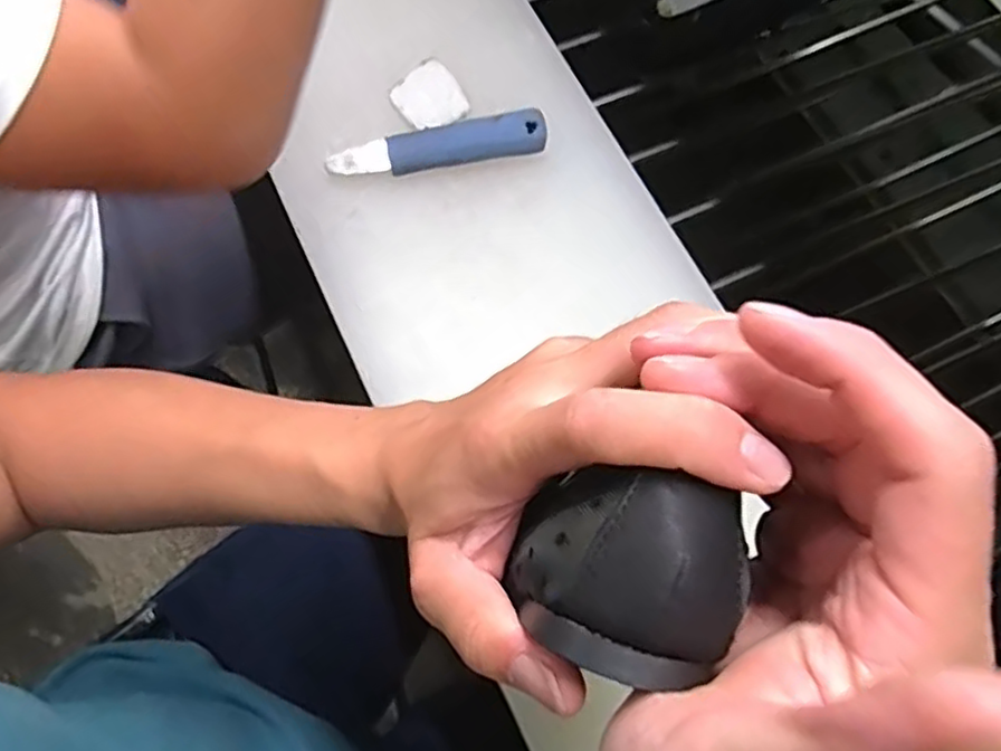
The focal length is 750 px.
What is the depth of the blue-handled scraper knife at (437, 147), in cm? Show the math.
Edge pixels: (326, 164), (546, 129)
Physical size parallel to the image plane ≈ 16.1 cm
Apparent size = √((546 − 326)² + (164 − 129)²) = 223 px
Distance = focal length × physical size / apparent size = 750 × 16.1 / 223 = 54.1 cm
